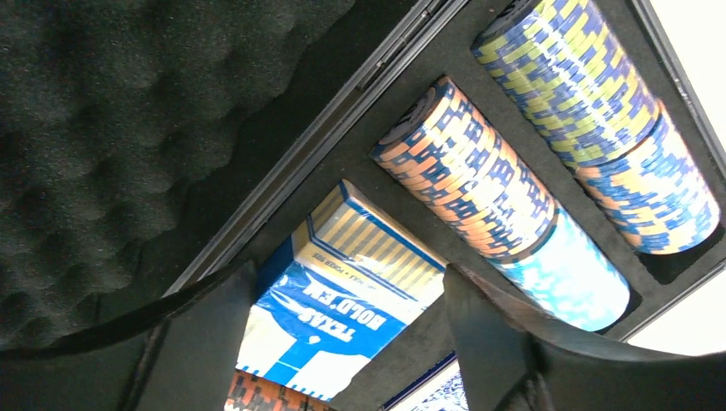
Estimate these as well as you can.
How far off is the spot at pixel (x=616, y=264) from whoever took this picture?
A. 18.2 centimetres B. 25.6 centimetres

A. 18.2 centimetres

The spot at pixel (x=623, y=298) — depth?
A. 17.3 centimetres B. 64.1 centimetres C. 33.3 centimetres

A. 17.3 centimetres

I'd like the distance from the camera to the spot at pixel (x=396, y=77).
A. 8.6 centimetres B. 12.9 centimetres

B. 12.9 centimetres

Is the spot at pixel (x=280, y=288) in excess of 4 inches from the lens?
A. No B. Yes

B. Yes

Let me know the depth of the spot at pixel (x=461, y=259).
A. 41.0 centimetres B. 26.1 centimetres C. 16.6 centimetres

C. 16.6 centimetres

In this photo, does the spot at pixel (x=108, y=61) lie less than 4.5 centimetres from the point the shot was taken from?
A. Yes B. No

B. No

